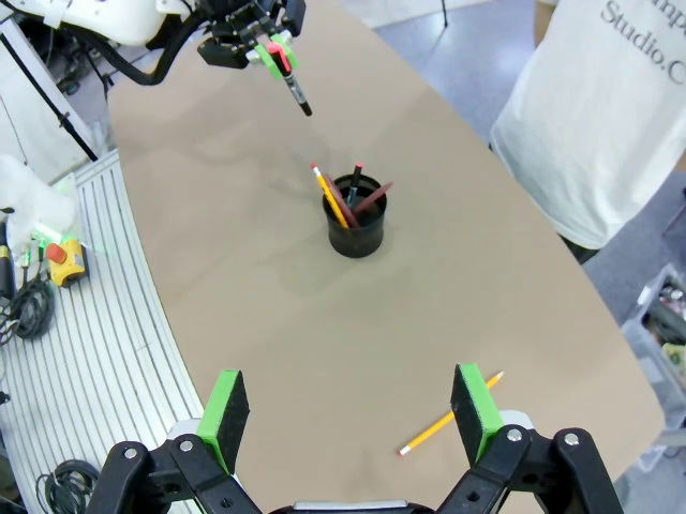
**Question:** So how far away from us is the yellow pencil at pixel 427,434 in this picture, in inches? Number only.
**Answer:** 18.6

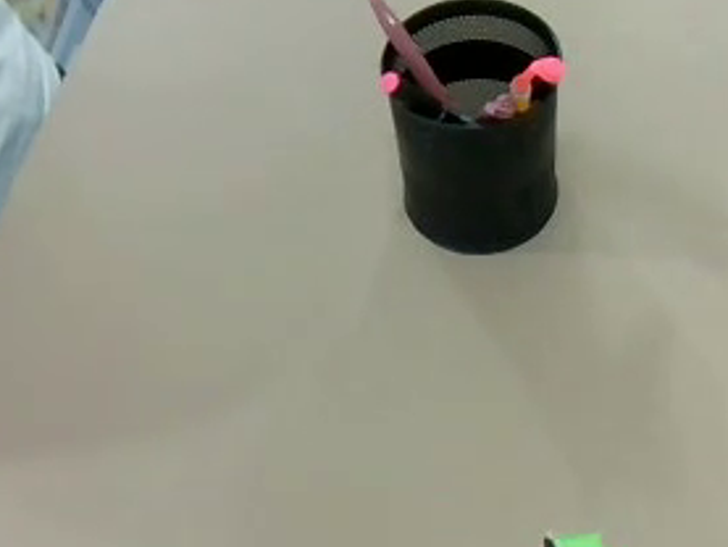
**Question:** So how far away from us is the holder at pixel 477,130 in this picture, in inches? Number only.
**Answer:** 16.1

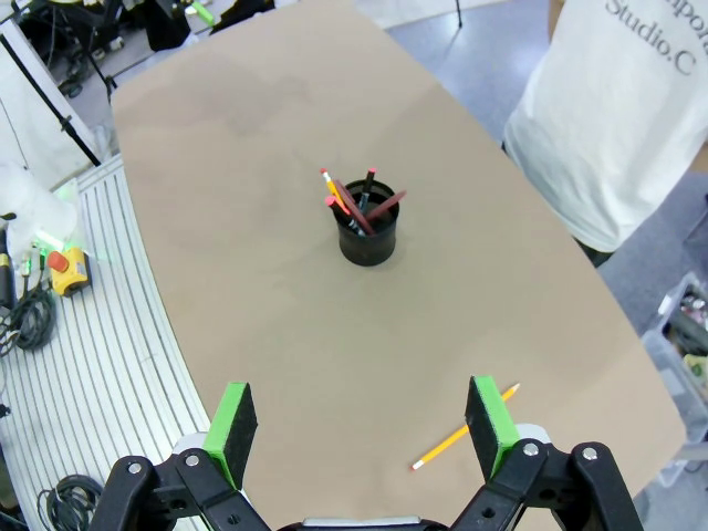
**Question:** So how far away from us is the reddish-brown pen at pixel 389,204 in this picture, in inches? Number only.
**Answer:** 19.5

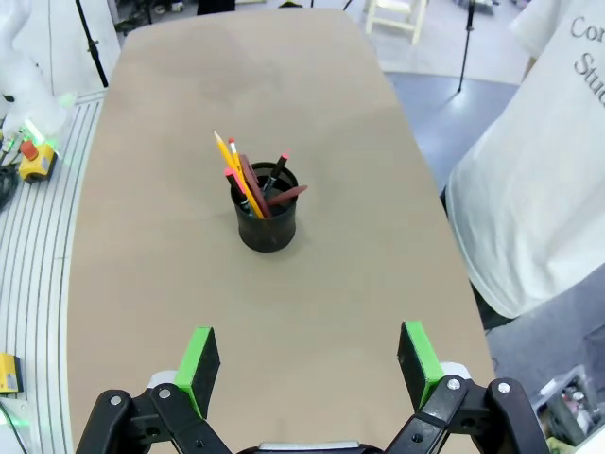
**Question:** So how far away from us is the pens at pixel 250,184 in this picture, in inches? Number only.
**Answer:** 16.4

